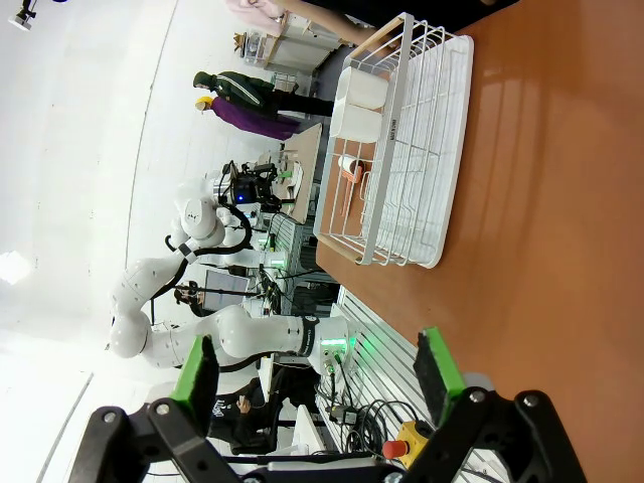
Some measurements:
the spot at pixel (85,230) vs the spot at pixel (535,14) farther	spot at pixel (85,230)
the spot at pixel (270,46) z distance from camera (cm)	353
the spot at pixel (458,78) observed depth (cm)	59
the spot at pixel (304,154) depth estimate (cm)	251
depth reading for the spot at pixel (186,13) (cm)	342
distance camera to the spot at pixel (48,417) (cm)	224
